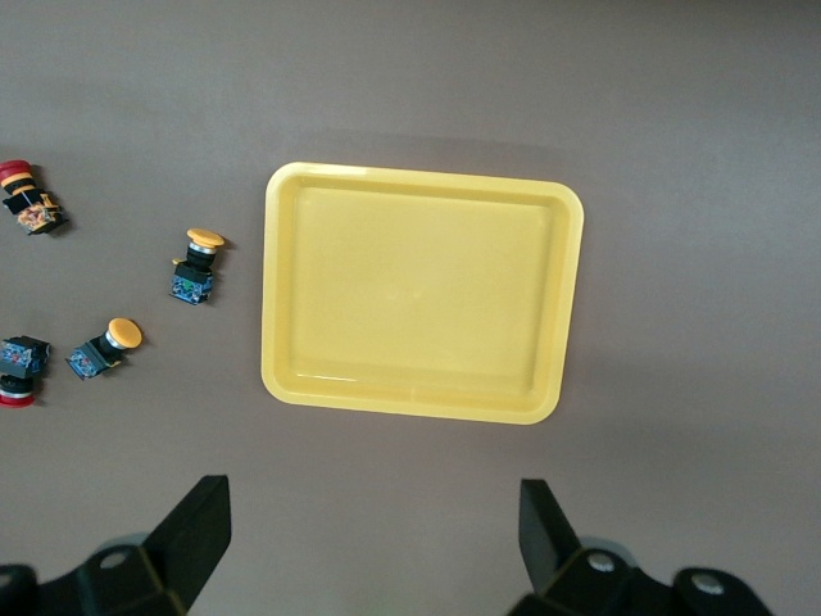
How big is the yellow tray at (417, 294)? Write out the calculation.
True span ≈ 33.2 cm
Opposite edges: (264, 280), (571, 306)
Span in the image = √((571 - 264)² + (306 - 280)²) = 308 px
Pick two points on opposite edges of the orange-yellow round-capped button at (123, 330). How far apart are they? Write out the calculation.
True span ≈ 4.0 cm
Opposite edges: (112, 319), (138, 344)
Span in the image = √((138 - 112)² + (344 - 319)²) = 36 px
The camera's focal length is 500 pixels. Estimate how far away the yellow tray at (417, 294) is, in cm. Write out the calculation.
Distance from the camera = focal length × true span / span in the image = 500 × 33.2 / 308 = 53.9 cm
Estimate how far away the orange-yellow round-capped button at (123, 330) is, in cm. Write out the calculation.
Distance from the camera = focal length × true span / span in the image = 500 × 4.0 / 36 = 55.6 cm
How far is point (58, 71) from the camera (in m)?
0.537
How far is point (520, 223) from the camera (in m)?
0.547
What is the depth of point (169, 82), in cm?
53.5
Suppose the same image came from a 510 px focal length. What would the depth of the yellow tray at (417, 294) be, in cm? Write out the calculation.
Distance from the camera = focal length × true span / span in the image = 510 × 33.2 / 308 = 55.0 cm
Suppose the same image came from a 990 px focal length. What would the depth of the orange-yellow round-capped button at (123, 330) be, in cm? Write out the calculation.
Distance from the camera = focal length × true span / span in the image = 990 × 4.0 / 36 = 110.0 cm
